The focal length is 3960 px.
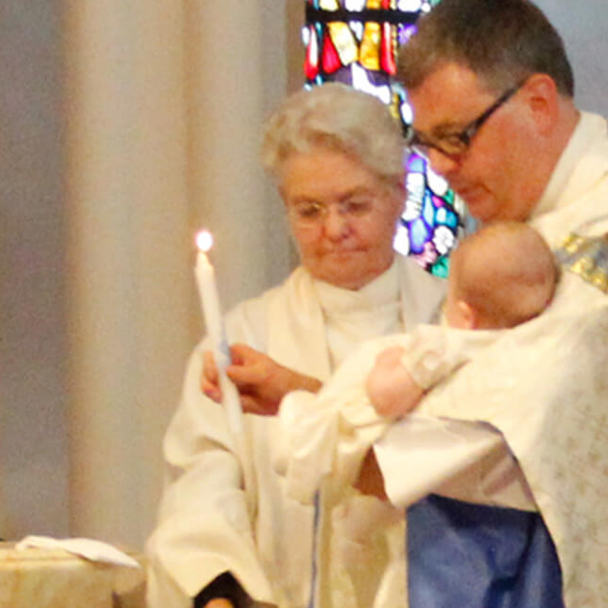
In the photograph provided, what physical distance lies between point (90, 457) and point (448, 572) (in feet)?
13.6

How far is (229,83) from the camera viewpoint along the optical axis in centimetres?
1047

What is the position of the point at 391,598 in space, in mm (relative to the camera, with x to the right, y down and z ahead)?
(139, 469, 6313)

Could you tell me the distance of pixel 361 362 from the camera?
6.29 metres

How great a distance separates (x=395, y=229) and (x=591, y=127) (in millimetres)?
1089

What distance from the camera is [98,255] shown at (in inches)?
406

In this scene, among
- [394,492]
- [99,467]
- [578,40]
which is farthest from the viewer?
[578,40]

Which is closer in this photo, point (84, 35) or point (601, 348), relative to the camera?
point (601, 348)

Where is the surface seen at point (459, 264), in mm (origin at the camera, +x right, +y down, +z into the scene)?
(240, -61, 6121)

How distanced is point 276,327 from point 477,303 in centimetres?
179

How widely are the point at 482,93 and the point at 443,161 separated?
19 centimetres

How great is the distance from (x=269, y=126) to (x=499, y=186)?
986 millimetres

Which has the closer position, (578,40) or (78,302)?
(78,302)

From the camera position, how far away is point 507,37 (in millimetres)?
6682

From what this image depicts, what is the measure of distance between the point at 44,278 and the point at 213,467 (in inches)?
201

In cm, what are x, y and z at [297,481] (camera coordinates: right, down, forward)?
(-1, 28, 614)

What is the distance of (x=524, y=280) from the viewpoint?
618 cm

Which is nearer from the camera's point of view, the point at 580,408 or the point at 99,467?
the point at 580,408

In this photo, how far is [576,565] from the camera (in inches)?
237

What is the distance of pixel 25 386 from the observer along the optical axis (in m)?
12.5

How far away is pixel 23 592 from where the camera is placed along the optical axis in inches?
267

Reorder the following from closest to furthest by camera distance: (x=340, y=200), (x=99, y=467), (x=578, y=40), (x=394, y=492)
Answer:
(x=394, y=492) < (x=340, y=200) < (x=99, y=467) < (x=578, y=40)

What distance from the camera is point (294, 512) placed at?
7646 mm
